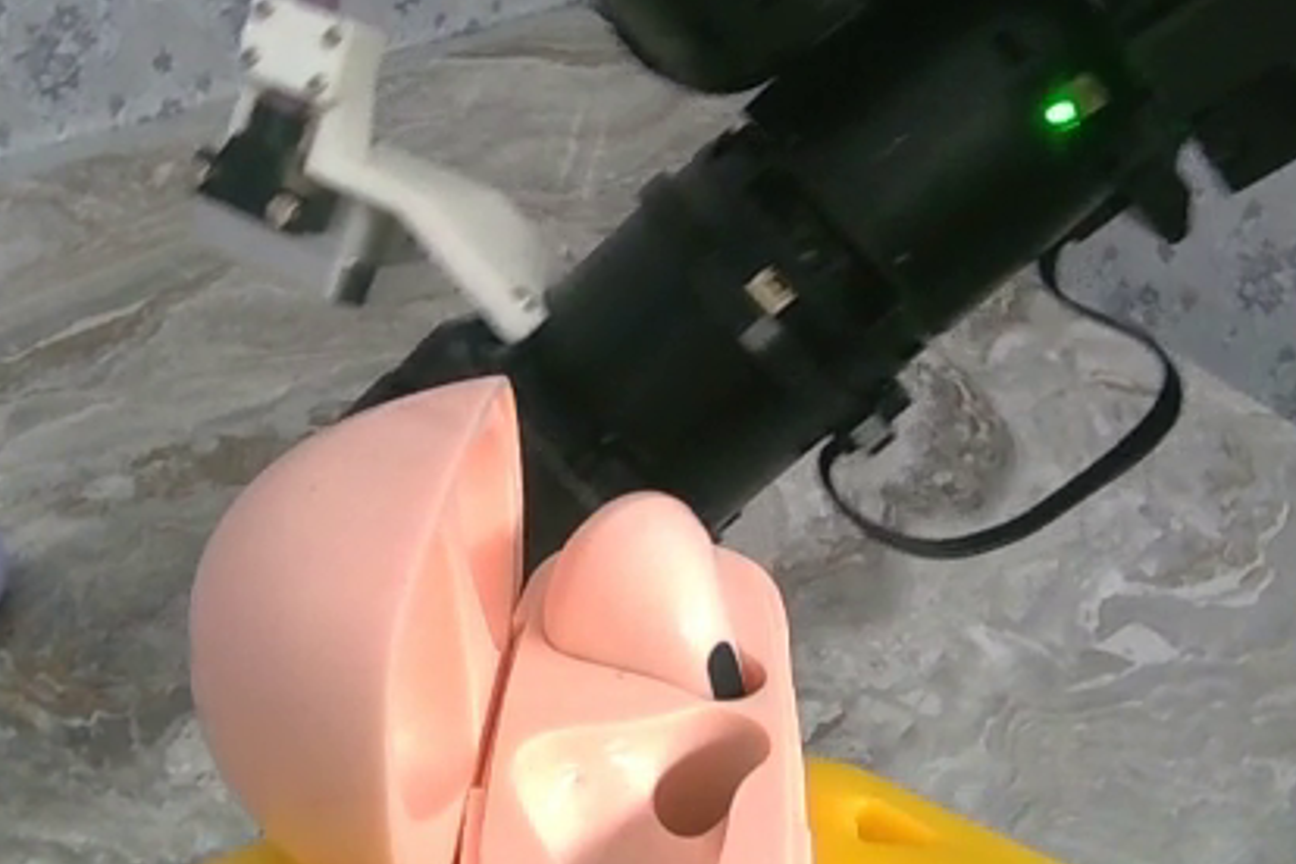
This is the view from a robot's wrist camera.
> Would tapping the lid from the left move it closer to the middle of the image?
yes
> If the box drawn around the pinkish-white bean-sized plastic earbud near <630, 593> is expanded until it covers the lid too, which vertical edge of the box stays where it was, the left or right one?
right
